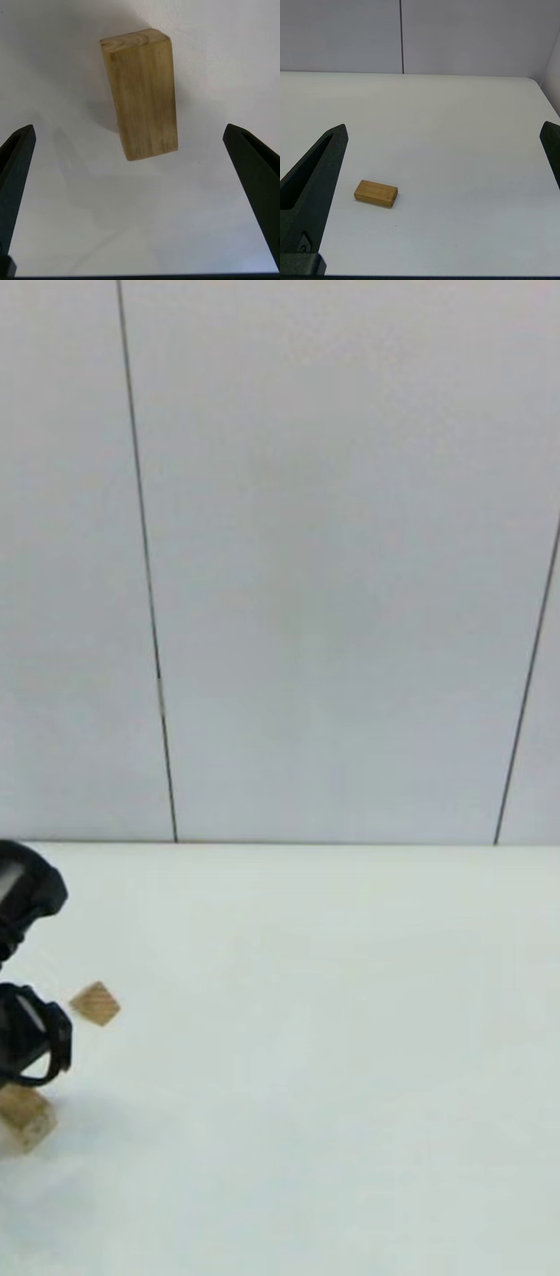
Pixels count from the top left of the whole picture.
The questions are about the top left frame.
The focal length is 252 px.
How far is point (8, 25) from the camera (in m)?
0.121
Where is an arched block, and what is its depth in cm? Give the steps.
Pixel: (141, 95)
Opposite edges: (113, 100), (174, 87)
Apparent size = √((174 - 113)² + (100 - 87)²) = 62 px
Physical size ≈ 2.9 cm
Depth = focal length · physical size / apparent size = 252 · 2.9 / 62 = 11.8 cm
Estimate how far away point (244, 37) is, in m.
0.139
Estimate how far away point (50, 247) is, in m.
0.217
